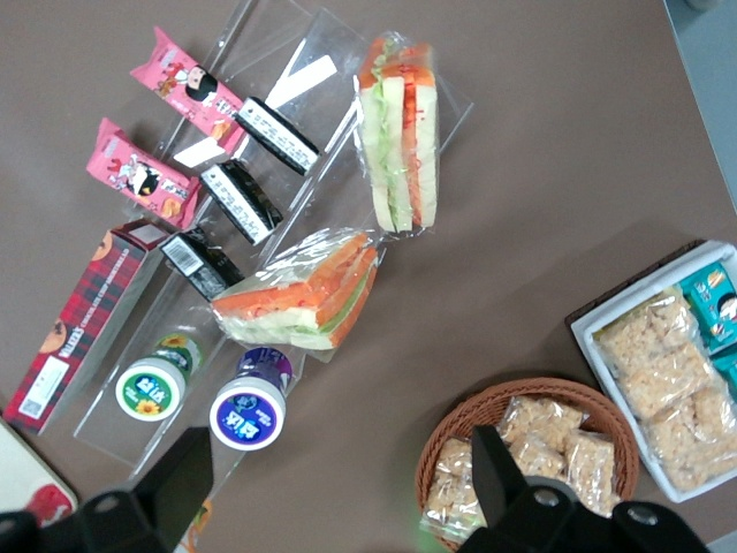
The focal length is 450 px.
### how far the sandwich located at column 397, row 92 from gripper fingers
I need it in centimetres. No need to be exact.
I estimate 20 cm.

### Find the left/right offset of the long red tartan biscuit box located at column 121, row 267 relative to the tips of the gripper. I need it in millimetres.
232 mm to the left.

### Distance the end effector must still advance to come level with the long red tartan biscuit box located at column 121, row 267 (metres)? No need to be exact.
Roughly 0.27 m ahead of the tips.

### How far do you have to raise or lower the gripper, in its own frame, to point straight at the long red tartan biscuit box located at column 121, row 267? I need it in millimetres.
You'd move 28 mm up.

